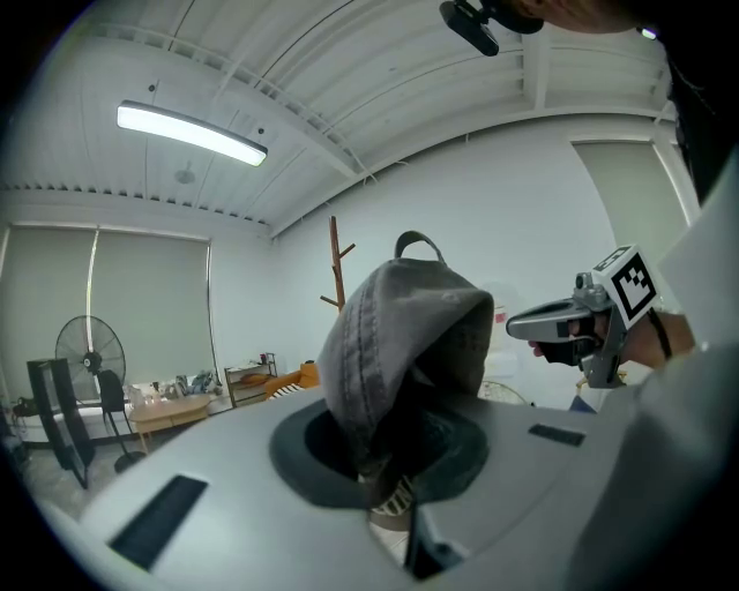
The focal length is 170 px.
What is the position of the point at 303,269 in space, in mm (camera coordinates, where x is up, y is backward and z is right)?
(372, -2359, -961)

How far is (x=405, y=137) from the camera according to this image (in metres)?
1.334

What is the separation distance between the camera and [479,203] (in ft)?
3.960

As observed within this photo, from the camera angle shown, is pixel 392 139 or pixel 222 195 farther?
pixel 222 195

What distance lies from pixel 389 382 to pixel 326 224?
7.786 ft

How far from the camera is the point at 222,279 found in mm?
2027

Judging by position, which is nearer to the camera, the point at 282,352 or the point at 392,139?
the point at 392,139

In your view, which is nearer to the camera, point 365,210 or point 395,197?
point 395,197

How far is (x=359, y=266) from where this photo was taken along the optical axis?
72.61 inches

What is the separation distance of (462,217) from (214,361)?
3333 mm

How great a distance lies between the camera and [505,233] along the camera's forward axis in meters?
1.109

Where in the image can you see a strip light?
[191, 134]

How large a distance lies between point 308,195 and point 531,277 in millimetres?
2565

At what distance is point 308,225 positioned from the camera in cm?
234.1

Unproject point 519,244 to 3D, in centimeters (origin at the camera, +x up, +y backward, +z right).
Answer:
(39.1, -105.3, 111.9)

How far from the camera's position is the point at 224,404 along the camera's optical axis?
5.407 ft

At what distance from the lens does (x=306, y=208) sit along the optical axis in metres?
2.092

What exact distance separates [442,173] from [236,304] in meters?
3.017
